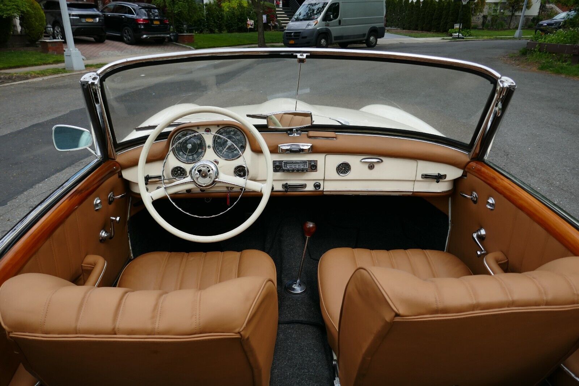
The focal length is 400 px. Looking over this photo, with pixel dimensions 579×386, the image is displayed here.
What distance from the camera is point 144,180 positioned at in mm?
2096

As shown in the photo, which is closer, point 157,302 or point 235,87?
point 157,302

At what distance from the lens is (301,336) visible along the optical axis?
227 cm

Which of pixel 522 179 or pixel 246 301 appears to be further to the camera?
pixel 522 179

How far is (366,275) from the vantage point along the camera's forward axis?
44.4 inches

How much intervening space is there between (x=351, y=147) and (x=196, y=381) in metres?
1.74

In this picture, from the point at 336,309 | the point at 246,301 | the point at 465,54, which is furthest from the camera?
the point at 465,54

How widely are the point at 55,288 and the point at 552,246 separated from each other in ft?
5.90

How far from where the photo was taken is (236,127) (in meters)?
2.28

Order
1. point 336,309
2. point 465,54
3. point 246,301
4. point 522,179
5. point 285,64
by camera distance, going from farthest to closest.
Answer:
point 465,54, point 522,179, point 285,64, point 336,309, point 246,301

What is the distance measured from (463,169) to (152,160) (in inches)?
73.9

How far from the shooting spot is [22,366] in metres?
1.42

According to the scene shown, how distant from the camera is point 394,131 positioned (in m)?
2.60

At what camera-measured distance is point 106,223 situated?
2277mm

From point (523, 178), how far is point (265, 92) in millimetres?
3458

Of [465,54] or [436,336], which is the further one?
[465,54]

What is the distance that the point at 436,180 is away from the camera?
102 inches

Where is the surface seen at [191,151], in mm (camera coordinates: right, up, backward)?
(-555, 235, -2289)

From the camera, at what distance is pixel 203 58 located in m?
2.35

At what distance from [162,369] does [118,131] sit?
165 centimetres

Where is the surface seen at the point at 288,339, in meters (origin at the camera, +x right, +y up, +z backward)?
(-0.01, -0.82, -2.25)

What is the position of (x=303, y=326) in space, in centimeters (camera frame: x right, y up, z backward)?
(8, -78, -235)

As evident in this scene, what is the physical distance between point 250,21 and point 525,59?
1001cm
